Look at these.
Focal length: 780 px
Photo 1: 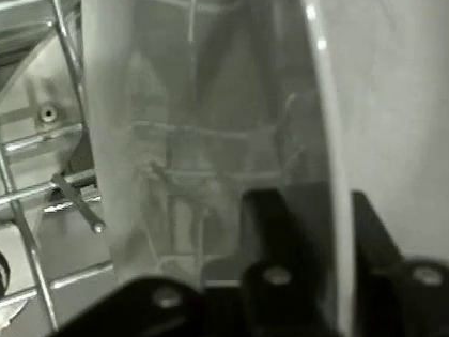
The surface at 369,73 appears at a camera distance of 23.3 cm.
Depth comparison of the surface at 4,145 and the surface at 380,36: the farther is the surface at 4,145.
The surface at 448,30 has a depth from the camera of 20.6 cm.
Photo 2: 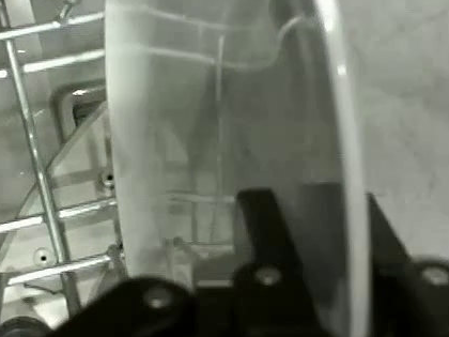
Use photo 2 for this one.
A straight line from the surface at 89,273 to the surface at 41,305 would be 2.4 cm long.
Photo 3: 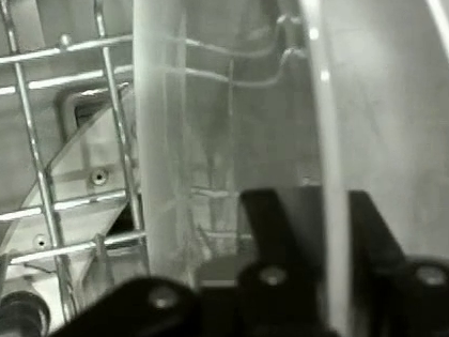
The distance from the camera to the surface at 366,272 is 14.3 cm.
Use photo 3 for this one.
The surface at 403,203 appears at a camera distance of 23.1 cm.
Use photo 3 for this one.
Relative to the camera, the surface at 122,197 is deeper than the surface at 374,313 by 23.1 cm.
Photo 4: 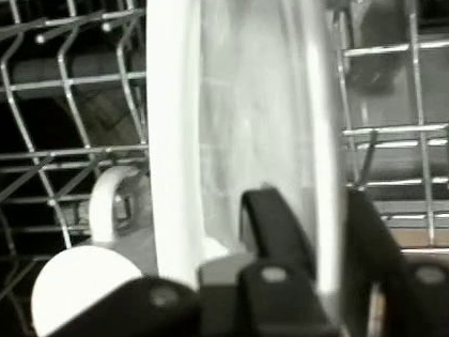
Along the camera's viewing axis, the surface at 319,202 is 14.6 cm out.
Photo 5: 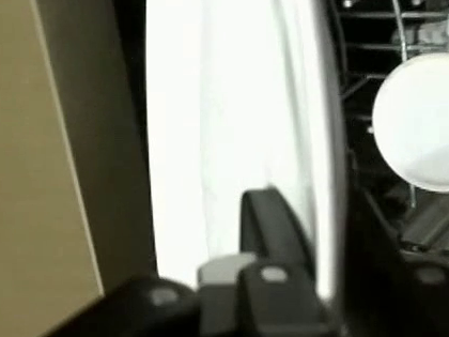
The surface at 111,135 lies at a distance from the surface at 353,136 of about 32.2 cm.
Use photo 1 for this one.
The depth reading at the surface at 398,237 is 23.7 cm.
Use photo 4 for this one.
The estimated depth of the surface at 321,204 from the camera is 14.6 cm.
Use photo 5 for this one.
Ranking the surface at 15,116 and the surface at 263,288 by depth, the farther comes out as the surface at 15,116.
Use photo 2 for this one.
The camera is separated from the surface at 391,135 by 19.4 cm.
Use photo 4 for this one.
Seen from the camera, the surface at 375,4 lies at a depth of 46.3 cm.
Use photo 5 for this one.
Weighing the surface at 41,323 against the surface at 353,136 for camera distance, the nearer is the surface at 41,323.
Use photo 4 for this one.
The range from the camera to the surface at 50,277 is 44.7 cm.
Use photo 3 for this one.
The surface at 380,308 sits 13.8 cm from the camera.
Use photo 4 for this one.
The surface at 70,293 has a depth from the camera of 44.4 cm.
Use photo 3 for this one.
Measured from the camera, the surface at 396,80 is 22.3 cm away.
